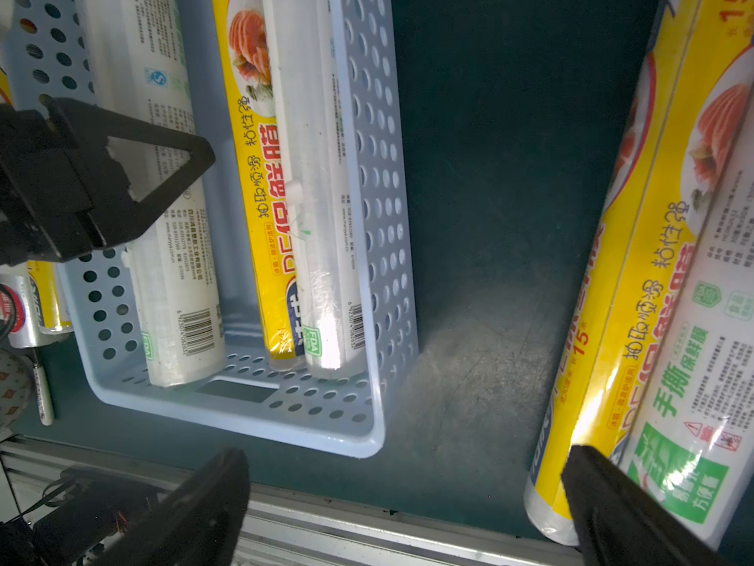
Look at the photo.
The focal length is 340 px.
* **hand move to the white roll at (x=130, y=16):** left by 6 inches / up by 5 inches / forward by 7 inches
